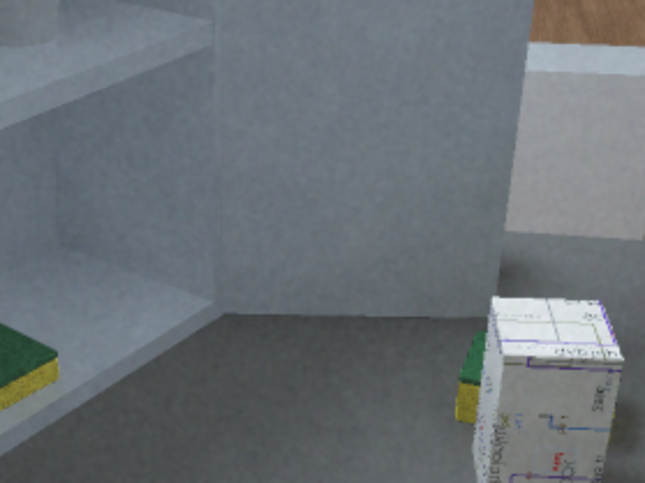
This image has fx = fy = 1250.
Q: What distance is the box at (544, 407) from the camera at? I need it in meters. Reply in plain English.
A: The depth at the box at (544, 407) is 0.773 m.
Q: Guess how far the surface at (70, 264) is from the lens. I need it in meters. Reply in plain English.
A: From the viewpoint of this photo, the surface at (70, 264) is 1.065 m away.
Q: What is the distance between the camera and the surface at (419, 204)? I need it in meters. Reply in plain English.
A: The depth at the surface at (419, 204) is 0.989 m.
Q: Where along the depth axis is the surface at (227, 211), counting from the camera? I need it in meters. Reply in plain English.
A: In this image, the depth of the surface at (227, 211) is roughly 0.986 m.
